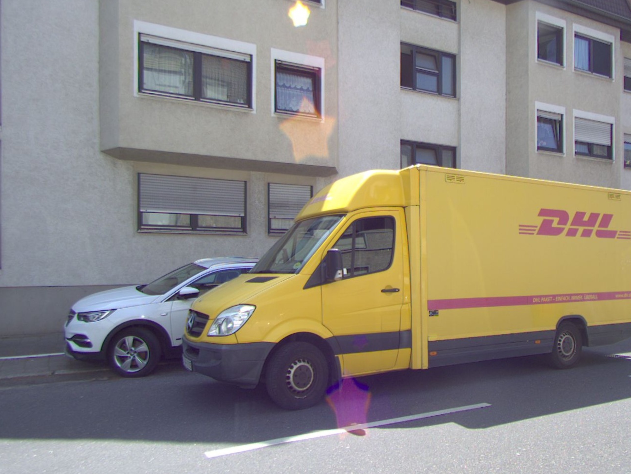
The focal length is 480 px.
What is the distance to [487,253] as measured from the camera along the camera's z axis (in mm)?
6288

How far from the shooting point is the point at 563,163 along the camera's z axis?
1560 cm

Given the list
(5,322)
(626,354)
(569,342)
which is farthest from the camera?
(5,322)

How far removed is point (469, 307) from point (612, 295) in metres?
3.02

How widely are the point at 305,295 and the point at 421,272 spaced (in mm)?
1525

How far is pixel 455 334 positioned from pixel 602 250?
3.24m

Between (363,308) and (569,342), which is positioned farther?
(569,342)

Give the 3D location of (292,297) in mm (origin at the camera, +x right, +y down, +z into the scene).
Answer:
(-229, 612, 5143)

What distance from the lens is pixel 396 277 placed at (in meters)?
5.70

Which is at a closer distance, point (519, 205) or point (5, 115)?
point (519, 205)

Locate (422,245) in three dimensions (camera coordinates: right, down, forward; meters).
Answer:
(1.31, 0.10, 5.84)

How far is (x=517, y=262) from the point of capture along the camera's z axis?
6.51 metres

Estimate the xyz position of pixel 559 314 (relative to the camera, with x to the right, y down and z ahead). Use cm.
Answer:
(358, 110, 685)

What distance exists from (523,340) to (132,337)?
18.0 feet

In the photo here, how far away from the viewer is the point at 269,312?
198 inches

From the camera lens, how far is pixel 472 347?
19.8ft

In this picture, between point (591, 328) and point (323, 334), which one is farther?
point (591, 328)

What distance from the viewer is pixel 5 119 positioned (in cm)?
1022

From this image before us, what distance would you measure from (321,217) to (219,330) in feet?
5.63

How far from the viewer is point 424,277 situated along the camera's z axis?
5.81 meters

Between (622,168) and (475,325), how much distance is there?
50.7 feet

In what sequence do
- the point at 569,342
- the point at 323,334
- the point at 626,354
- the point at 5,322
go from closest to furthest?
1. the point at 323,334
2. the point at 569,342
3. the point at 626,354
4. the point at 5,322

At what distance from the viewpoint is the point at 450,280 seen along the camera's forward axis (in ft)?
19.6
